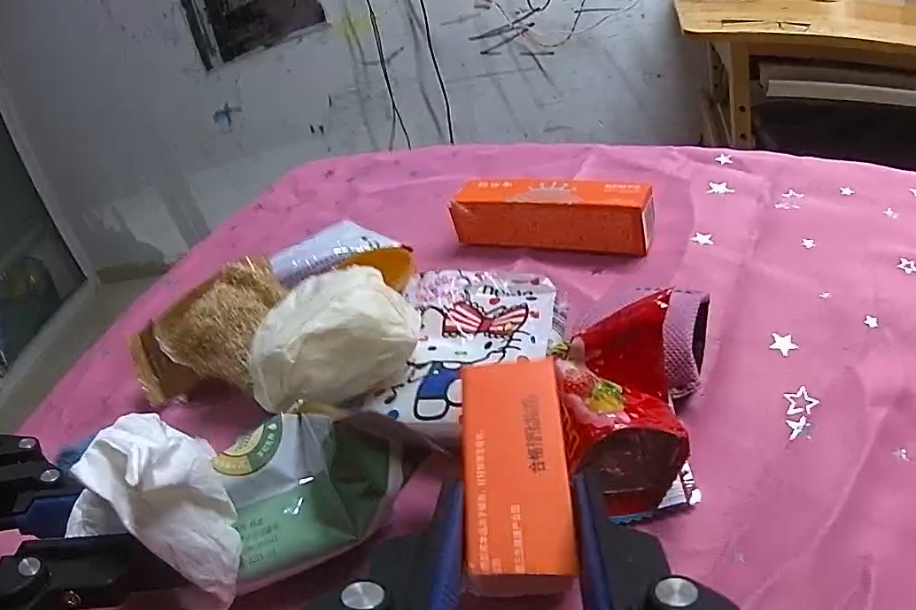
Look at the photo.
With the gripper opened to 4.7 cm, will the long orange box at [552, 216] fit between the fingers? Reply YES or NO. YES.
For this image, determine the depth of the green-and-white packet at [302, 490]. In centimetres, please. Approx. 12.9 cm.
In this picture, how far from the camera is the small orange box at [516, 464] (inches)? Approx. 4.6 in.
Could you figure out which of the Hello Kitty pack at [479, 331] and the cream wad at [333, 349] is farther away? The Hello Kitty pack.
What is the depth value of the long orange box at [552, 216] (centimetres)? Approx. 23.3 cm.
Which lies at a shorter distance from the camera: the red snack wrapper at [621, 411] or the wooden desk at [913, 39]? The red snack wrapper.
